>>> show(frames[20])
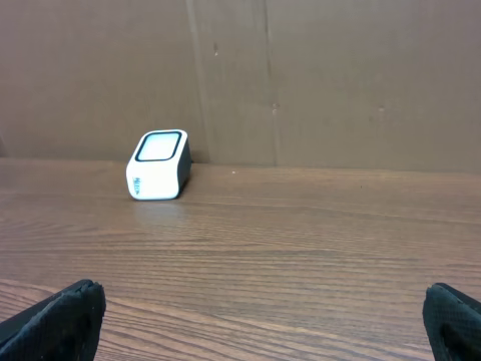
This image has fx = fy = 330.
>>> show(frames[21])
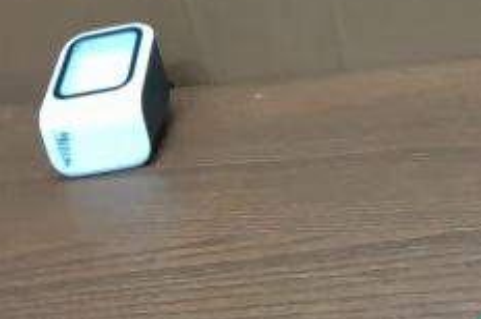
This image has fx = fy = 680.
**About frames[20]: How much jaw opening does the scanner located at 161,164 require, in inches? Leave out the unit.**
4.2

